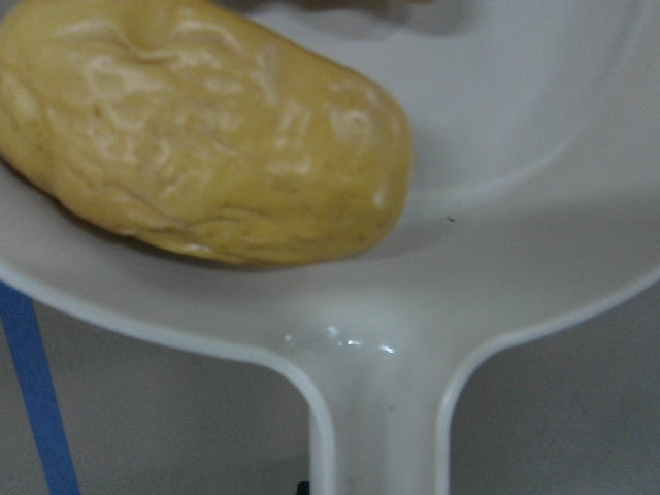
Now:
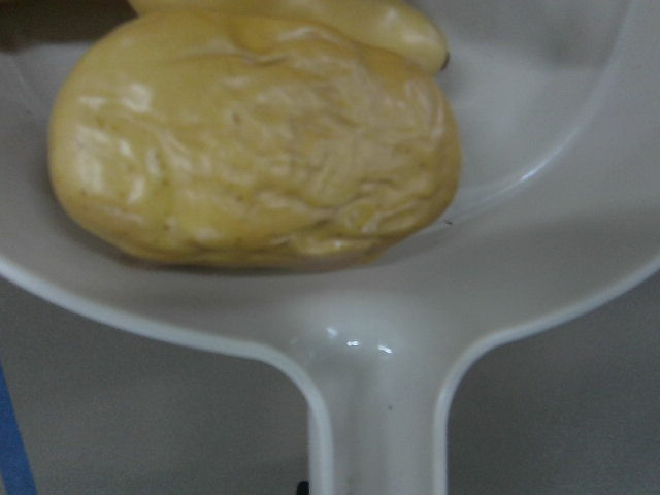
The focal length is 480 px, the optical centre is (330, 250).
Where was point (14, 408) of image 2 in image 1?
[80, 475]
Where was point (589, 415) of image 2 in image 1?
[615, 460]
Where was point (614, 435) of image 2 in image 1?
[636, 477]
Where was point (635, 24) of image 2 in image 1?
out of view
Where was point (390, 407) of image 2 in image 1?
moved
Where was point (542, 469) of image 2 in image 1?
out of view
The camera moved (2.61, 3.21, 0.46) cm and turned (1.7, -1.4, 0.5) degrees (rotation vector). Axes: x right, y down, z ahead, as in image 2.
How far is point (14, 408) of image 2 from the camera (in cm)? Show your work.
Same point in image 1: (80, 475)
Lens distortion: small
With the camera's turn undone = (80, 475) rotated by (-1.7, 1.4, -0.5) degrees = (93, 492)
Shift in y = 492 - 408 = 84 px
Pixels from centre = 492 - 250 = 242 px
Depth = (focal length × move down - pixels from centre × move ahead) / shift = (480 × 3.21 - 242 × 0.46) / 84 = (1540.8 - 111.32) / 84 = 1429.48 / 84 = 17.0 cm
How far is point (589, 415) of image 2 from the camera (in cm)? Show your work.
Same point in image 1: (615, 460)
Lens distortion: small
With the camera's turn undone = (615, 460) rotated by (-1.7, 1.4, -0.5) degrees = (637, 478)
Shift in y = 478 - 415 = 63 px
Pixels from centre = 478 - 250 = 228 px
Depth = (focal length × move down - pixels from centre × move ahead) / shift = (480 × 3.21 - 228 × 0.46) / 63 = (1540.8 - 104.88) / 63 = 1435.92 / 63 = 22.8 cm
